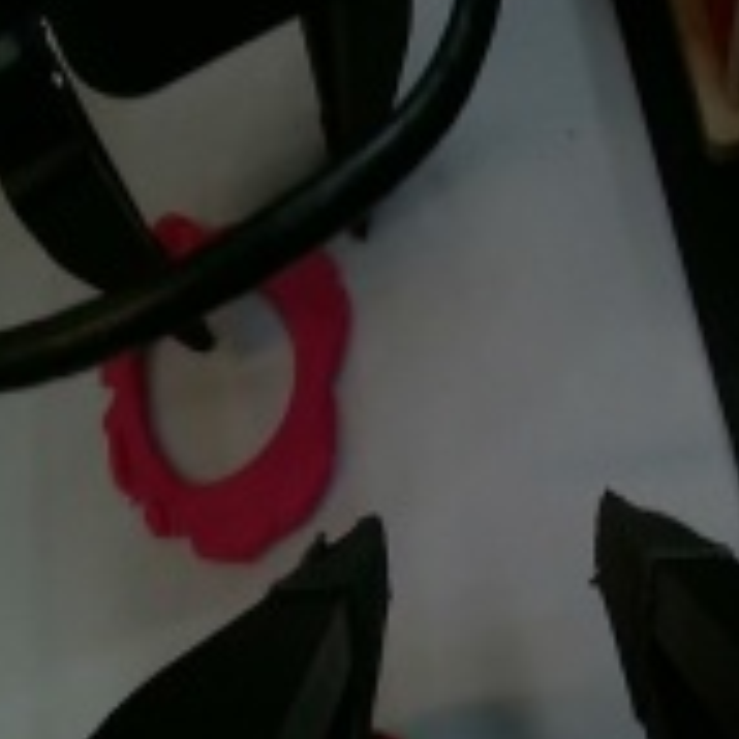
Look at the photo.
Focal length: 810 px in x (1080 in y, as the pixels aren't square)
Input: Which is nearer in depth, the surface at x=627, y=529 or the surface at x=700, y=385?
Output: surface at x=627, y=529
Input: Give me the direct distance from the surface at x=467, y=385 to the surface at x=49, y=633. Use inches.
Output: 5.5
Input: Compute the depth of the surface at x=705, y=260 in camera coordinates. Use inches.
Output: 9.5
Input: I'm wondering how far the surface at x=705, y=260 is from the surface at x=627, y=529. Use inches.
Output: 5.5
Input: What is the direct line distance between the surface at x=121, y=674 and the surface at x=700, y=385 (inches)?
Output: 7.1
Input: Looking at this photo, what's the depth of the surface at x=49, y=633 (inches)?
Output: 9.9
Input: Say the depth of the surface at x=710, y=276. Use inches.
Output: 9.4
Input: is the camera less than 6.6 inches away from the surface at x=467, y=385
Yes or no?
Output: No
